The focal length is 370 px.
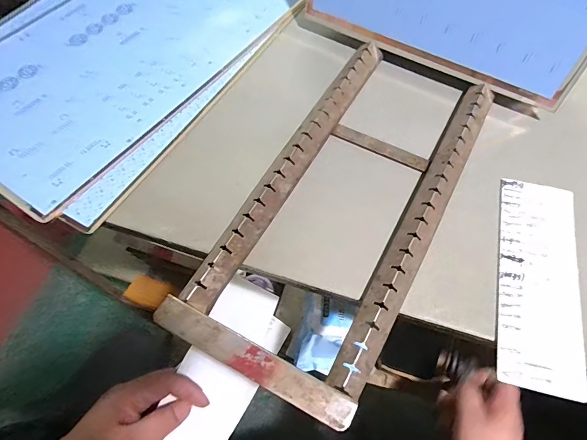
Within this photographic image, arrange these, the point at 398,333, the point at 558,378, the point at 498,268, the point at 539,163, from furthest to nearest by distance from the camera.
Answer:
the point at 398,333 → the point at 539,163 → the point at 498,268 → the point at 558,378

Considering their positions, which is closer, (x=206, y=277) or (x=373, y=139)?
(x=206, y=277)

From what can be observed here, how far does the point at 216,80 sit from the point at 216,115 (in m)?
0.049

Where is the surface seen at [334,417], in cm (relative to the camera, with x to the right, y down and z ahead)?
(3.2, 14.8, 27.8)

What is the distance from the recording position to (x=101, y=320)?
46.29 inches

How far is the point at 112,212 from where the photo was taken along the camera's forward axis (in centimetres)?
39.5

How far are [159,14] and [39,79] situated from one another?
0.560 ft

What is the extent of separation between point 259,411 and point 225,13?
3.065 ft

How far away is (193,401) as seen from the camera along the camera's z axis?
15.10 inches

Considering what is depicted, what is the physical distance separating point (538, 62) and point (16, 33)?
2.043 feet

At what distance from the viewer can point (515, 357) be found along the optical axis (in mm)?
302

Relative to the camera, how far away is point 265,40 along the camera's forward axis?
50.1 cm

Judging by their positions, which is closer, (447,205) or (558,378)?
(558,378)

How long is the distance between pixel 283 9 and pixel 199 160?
268mm

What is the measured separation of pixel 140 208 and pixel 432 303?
0.301 m

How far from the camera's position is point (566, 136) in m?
0.403

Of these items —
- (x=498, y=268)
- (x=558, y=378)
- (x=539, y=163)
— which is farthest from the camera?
(x=539, y=163)

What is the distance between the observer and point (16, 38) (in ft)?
1.666

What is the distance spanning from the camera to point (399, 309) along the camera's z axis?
0.325 meters

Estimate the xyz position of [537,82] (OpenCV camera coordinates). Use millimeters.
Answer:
(276, -155, 392)

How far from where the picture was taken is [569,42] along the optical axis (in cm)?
35.5

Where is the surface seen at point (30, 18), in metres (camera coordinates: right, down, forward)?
(-0.332, -0.258, 0.527)

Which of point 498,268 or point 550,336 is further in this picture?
point 498,268
